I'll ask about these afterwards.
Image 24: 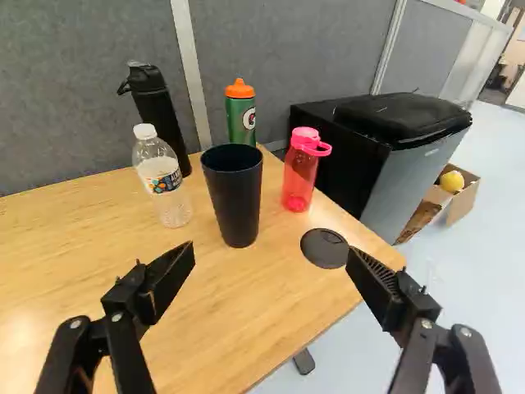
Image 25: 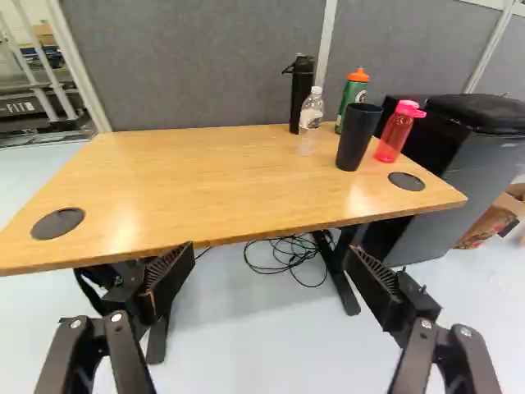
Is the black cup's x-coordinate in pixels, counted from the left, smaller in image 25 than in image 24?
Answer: no
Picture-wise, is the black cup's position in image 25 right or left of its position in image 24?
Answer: right
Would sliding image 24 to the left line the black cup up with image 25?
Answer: no
